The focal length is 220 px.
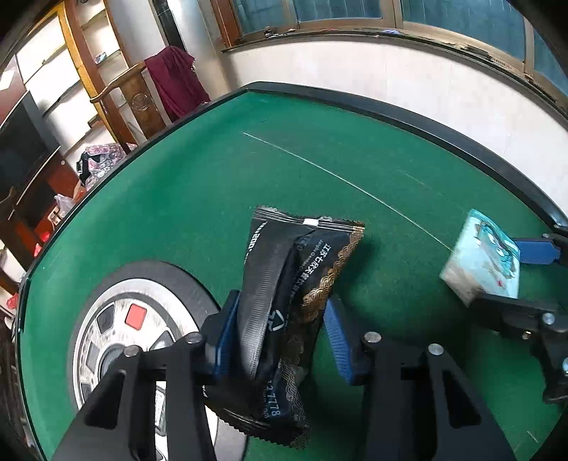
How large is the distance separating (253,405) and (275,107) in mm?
378

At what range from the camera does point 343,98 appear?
0.28 meters

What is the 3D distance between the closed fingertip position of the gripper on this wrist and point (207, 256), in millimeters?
72

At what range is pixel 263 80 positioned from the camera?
4.212 ft

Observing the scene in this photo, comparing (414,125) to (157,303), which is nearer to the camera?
(157,303)

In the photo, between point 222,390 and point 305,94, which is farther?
point 305,94

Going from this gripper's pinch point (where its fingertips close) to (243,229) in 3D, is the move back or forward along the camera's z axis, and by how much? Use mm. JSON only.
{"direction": "forward", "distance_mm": 44}

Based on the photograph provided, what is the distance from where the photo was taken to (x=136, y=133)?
4.658 ft

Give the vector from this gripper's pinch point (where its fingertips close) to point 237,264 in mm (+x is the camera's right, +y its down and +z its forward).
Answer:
(-33, -16, 25)

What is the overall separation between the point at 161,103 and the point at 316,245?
1.10 m

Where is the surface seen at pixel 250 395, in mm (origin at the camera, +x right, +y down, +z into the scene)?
(-13, 65, 73)

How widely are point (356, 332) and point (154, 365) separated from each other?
8.0 cm

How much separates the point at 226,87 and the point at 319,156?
1.77m

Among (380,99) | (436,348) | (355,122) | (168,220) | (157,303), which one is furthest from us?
(380,99)

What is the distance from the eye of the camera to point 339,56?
0.77 meters

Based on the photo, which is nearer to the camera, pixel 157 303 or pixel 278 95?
pixel 157 303

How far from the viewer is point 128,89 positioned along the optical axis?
63.3 cm

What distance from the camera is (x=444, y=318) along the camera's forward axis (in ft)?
0.33

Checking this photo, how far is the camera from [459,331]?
0.305 ft

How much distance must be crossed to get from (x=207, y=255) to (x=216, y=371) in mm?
115

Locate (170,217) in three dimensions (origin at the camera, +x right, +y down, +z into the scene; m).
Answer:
(-0.117, -0.022, 0.205)

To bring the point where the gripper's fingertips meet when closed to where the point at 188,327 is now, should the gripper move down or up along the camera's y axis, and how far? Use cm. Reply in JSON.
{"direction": "down", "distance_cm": 2.6}

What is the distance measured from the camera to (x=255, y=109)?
1.098ft

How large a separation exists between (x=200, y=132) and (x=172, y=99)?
2.324ft

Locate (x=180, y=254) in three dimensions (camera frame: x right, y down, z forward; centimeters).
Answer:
(-8.8, 1.3, 17.3)

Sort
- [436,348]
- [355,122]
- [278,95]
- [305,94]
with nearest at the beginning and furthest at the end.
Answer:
1. [436,348]
2. [355,122]
3. [305,94]
4. [278,95]

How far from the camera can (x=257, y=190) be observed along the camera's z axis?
0.651 feet
